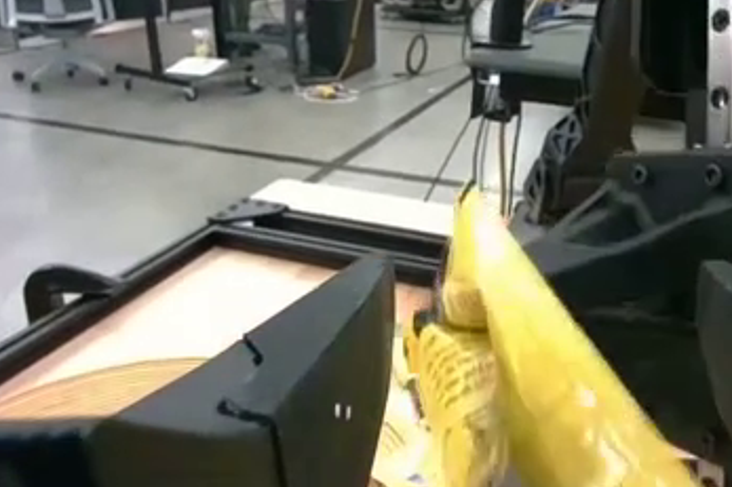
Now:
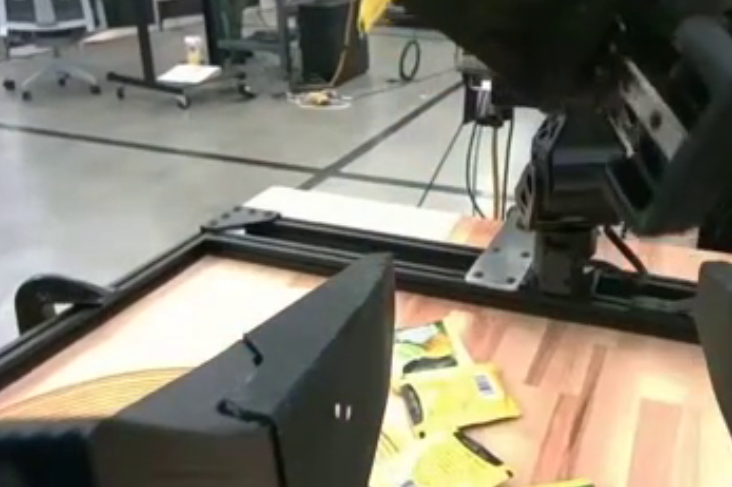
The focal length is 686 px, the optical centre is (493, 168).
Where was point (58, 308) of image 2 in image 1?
[66, 298]
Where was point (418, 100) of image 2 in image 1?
[426, 94]
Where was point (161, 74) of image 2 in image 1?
[169, 67]
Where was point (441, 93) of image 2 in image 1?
[449, 87]
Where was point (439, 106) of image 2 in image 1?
[447, 100]
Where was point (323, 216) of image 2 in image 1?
[331, 208]
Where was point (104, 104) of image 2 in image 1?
[112, 96]
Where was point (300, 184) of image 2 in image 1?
[307, 177]
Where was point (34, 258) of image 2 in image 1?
[43, 248]
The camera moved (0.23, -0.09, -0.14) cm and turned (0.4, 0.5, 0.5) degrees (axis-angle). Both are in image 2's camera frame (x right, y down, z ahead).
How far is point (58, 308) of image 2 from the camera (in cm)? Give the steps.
In image 1: (66, 298)
Lens distortion: small
With the camera's turn undone = (66, 298) rotated by (-0.4, -0.5, -0.5) degrees = (58, 307)
Shift in y = 307 - 308 = -1 px, too small to triangulate
Depth by eye ≈ 58.1 cm
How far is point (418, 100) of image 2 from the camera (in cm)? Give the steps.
In image 1: (426, 94)
Lens distortion: small
With the camera's turn undone = (426, 94) rotated by (-0.4, -0.5, -0.5) degrees = (419, 99)
Shift in x = 419 - 418 = 1 px, too small to triangulate
Depth by eye ≈ 448.3 cm
